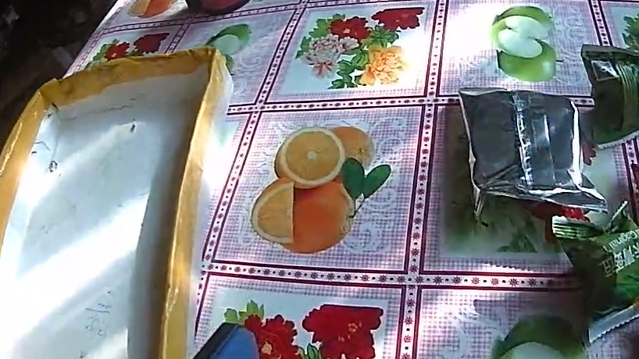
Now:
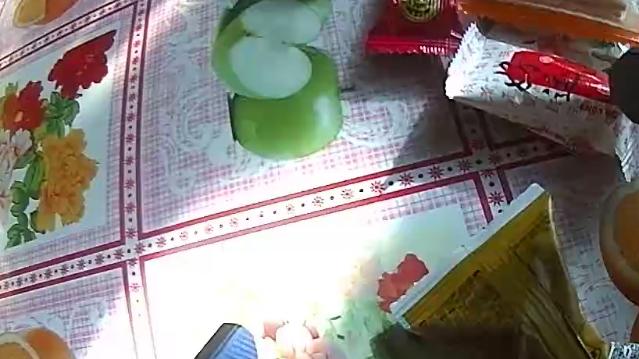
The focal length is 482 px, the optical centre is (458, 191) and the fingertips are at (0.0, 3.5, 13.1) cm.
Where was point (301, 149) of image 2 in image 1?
out of view
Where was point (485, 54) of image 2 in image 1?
out of view
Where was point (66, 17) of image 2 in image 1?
[321, 259]
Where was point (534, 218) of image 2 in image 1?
out of view
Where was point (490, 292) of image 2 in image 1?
out of view
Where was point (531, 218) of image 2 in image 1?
out of view
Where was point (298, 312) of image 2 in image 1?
out of view
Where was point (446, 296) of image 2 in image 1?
out of view
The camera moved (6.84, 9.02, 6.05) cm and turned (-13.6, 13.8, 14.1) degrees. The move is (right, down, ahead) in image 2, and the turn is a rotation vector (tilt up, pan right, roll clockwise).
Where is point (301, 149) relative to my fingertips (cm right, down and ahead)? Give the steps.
Match in image 1: out of view, so can't triangulate
Estimated depth ≈ 15.0 cm
Right of the camera ≈ -5.1 cm
Down from the camera ≈ -1.4 cm
From the fingertips = (right, down, depth) − fingertips = (-5.1, -1.4, 15.0) − (0.0, 3.5, 13.1) = (-5.1, -4.9, 1.9) cm
Between the fingers? no
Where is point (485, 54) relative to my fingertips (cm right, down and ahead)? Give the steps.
Match in image 1: out of view, so can't triangulate
Estimated depth ≈ 15.3 cm
Right of the camera ≈ 0.9 cm
Down from the camera ≈ -4.5 cm
From the fingertips = (right, down, depth) − fingertips = (0.9, -4.5, 15.3) − (0.0, 3.5, 13.1) = (0.9, -8.0, 2.2) cm
Between the fingers? no
